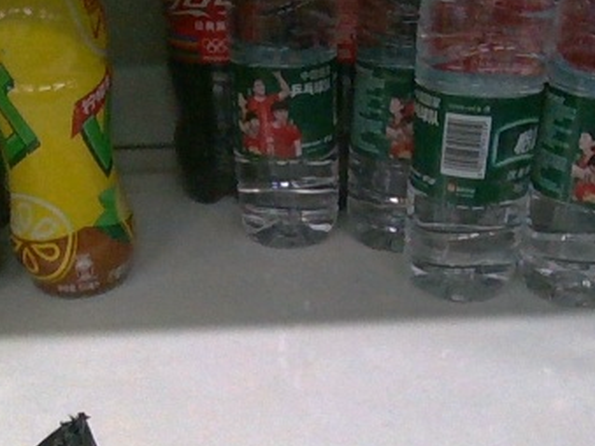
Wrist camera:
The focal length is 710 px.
How much distance separates the camera from the yellow bottles located at column 41, row 116?
A) 722 millimetres
B) 1042 millimetres
C) 347 millimetres
D) 501 millimetres
Answer: C) 347 millimetres
How much distance separates the camera from the shelf located at column 269, row 381?
A) 209 millimetres
B) 331 millimetres
Answer: B) 331 millimetres
How much distance separates the camera from the spot at pixel column 229, row 72?
A) 123 millimetres
B) 452 millimetres
C) 236 millimetres
D) 64 millimetres
Answer: B) 452 millimetres
How much distance separates the camera from the spot at pixel column 304, row 429?
A) 300 millimetres
B) 574 millimetres
Answer: A) 300 millimetres
How much distance separates the camera from the spot at pixel column 204, row 225?
A) 480 millimetres
B) 1190 millimetres
C) 756 millimetres
Answer: A) 480 millimetres
How much distance separates the camera from the spot at pixel column 204, row 439?
A) 415 millimetres
B) 583 millimetres
C) 818 millimetres
D) 296 millimetres
Answer: D) 296 millimetres
Based on this photo, what's the distance between the yellow bottles located at column 41, row 116 and the shelf located at column 269, row 381?
A) 167 millimetres
B) 302 millimetres
Answer: A) 167 millimetres
Judging from the image, how far is the spot at pixel column 320, row 258 from the spot at pixel column 204, row 439?
A) 243 millimetres
B) 166 millimetres
Answer: B) 166 millimetres
